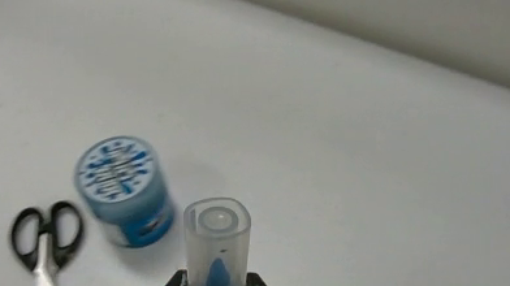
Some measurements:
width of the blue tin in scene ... 0.058 metres
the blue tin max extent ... 0.090 metres
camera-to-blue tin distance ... 0.380 metres
